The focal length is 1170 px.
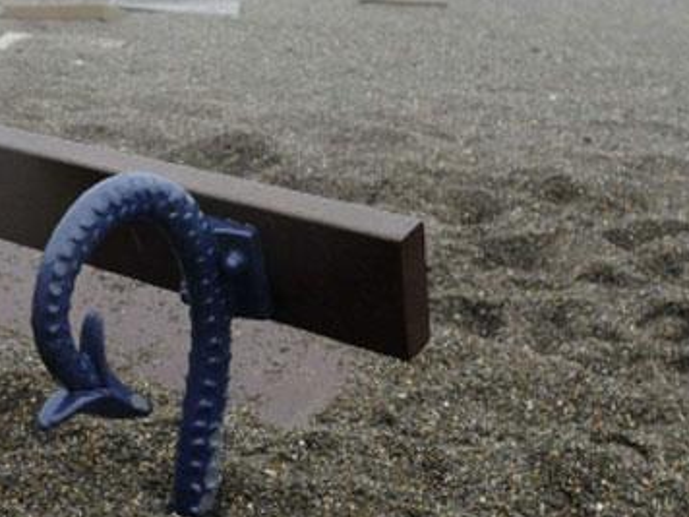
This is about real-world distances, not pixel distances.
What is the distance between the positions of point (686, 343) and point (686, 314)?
0.53 feet

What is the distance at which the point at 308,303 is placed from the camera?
1805mm

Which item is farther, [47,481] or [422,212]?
[422,212]

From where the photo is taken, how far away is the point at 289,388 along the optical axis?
2563 mm

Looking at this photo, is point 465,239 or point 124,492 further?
point 465,239

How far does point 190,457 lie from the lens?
1.98 metres

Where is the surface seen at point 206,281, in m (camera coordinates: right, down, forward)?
(-0.21, 0.04, 1.78)

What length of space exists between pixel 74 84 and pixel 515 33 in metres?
3.08

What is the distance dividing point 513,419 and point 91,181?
1039mm

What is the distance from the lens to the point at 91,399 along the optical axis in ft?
5.38

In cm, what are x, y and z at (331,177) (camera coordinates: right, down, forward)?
(-5, -27, 390)

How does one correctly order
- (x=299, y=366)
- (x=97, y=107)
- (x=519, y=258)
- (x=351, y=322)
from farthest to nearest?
(x=97, y=107)
(x=519, y=258)
(x=299, y=366)
(x=351, y=322)

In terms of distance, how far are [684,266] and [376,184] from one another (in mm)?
995

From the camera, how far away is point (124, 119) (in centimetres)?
451

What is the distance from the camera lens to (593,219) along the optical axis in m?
3.61

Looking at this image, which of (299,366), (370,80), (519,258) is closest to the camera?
(299,366)

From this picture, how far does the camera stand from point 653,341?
286cm

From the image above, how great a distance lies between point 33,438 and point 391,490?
69cm

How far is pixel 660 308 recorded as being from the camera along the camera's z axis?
9.94ft

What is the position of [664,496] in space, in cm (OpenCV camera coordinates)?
(56, 42, 224)

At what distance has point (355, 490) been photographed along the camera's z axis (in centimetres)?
217

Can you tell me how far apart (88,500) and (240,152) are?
7.31 ft

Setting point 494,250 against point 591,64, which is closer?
point 494,250
